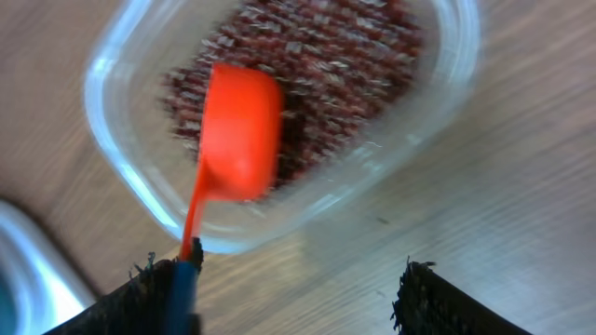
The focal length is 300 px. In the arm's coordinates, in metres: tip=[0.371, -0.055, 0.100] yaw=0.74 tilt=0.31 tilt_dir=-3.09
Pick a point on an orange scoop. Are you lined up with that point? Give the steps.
Orange scoop: at (240, 128)
Where the gripper would land: (336, 182)
Error right in the picture ≈ -0.036 m
Error up in the picture ≈ 0.041 m
Picture right, in the arm's axes = (cos(yaw), sin(yaw)) = (cos(0.74), sin(0.74)) = (0.738, 0.674)
Picture up, in the arm's axes = (-sin(yaw), cos(yaw)) = (-0.674, 0.738)
Move = error right × picture right + error up × picture up = -0.036 × (0.738, 0.674) + 0.041 × (-0.674, 0.738) = (-0.054, 0.006) m
Target = tip + move = (0.371, -0.055) + (-0.054, 0.006) = (0.317, -0.049) m
Length of the move = √((-0.054)² + 0.006²) = 0.054 m
Lined up (within 0.02 m)? 0.054 ≥ 0.02, so no
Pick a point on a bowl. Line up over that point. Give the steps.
Bowl: at (158, 28)
Where the gripper would land: (336, 182)
Error right in the picture ≈ -0.075 m
Error up in the picture ≈ 0.086 m
Picture right, in the arm's axes = (cos(yaw), sin(yaw)) = (cos(0.74), sin(0.74)) = (0.738, 0.674)
Picture up, in the arm's axes = (-sin(yaw), cos(yaw)) = (-0.674, 0.738)
Move = error right × picture right + error up × picture up = -0.075 × (0.738, 0.674) + 0.086 × (-0.674, 0.738) = (-0.113, 0.013) m
Target = tip + move = (0.371, -0.055) + (-0.113, 0.013) = (0.258, -0.042) m
Length of the move = √((-0.113)² + 0.013²) = 0.114 m
Lined up before moving (within 0.02 m)? 0.114 ≥ 0.02, so no
